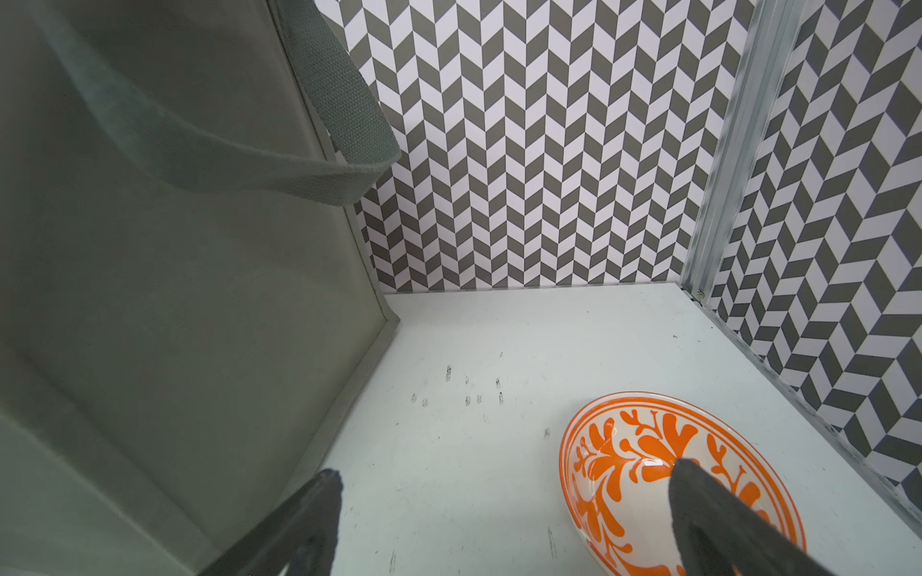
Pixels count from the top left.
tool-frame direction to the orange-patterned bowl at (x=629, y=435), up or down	Down.
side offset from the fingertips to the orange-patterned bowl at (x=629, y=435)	12.1 centimetres right.
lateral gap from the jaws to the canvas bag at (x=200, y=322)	14.3 centimetres left.
